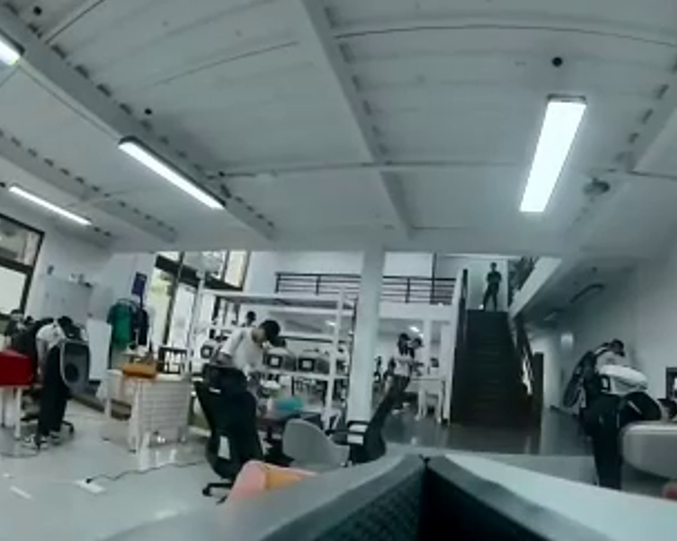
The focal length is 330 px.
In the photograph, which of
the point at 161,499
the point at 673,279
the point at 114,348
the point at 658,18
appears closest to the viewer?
the point at 658,18

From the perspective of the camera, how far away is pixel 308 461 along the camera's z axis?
82.38 inches

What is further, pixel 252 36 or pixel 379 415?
pixel 379 415

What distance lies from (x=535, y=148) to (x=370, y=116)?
3.913ft

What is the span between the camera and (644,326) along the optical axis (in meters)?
3.12

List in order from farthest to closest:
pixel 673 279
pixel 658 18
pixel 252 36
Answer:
pixel 673 279, pixel 252 36, pixel 658 18

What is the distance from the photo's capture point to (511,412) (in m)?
4.88

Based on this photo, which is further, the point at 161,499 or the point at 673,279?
the point at 673,279

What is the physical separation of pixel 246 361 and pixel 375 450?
1439 mm

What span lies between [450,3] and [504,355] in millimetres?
5506

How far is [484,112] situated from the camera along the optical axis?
6.662 feet

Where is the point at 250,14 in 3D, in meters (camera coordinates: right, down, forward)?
(-0.545, -1.404, 1.674)

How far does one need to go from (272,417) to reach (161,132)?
106.23 inches

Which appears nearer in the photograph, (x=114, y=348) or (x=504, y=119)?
(x=504, y=119)

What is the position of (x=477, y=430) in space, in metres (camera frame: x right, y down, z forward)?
(1.905, 2.304, 4.165)

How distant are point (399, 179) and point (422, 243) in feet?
3.70

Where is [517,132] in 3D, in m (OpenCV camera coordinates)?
(1.242, -1.035, 2.117)

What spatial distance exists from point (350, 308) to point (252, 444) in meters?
2.16

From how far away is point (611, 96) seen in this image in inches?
60.58

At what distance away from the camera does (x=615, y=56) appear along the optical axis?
1286 mm

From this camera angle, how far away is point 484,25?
4.717ft

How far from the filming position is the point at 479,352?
215.68 inches

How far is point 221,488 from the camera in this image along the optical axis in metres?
2.45
